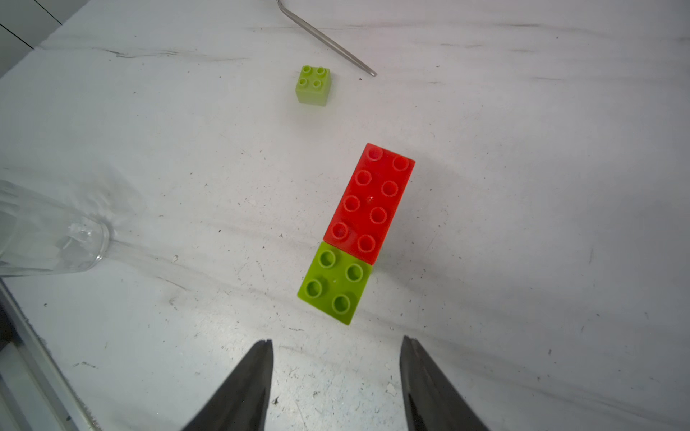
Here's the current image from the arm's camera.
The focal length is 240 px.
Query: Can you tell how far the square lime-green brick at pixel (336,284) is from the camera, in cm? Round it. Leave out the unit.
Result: 13
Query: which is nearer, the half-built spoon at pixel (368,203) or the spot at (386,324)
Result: half-built spoon at pixel (368,203)
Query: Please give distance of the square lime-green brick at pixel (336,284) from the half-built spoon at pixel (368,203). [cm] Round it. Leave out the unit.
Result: 5
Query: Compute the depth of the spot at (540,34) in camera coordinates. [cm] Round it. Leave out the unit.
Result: 27
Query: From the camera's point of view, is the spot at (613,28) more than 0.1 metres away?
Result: yep
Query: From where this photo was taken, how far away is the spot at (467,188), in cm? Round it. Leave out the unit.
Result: 23
